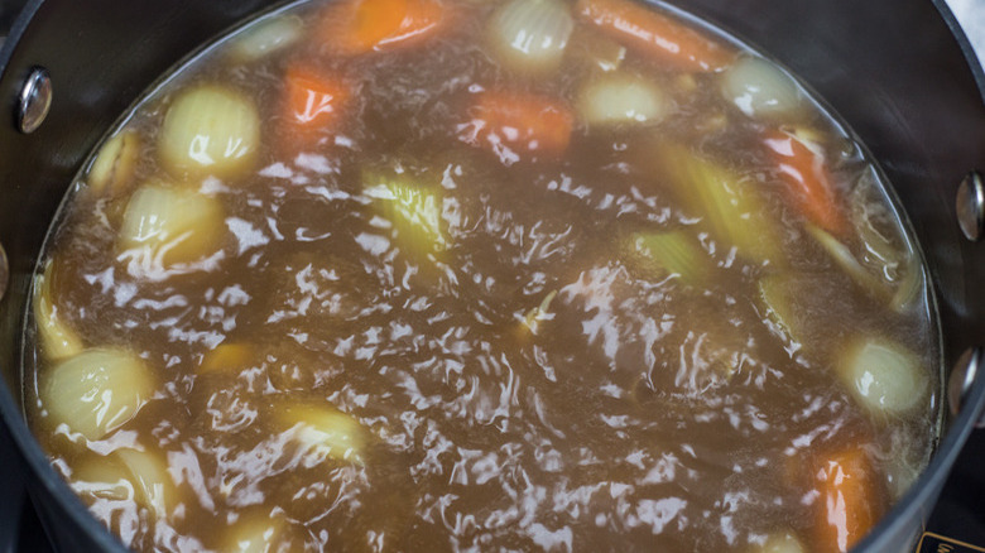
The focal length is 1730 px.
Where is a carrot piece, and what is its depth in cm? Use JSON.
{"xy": [519, 125], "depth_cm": 49.4}
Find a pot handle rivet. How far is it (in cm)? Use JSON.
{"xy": [34, 100], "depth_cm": 45.0}
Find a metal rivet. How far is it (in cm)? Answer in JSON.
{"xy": [971, 206], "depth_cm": 46.1}
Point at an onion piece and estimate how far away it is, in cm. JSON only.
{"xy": [96, 390], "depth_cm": 44.3}
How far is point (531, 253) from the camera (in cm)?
46.8
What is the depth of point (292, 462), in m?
0.43
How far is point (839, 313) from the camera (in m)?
0.47
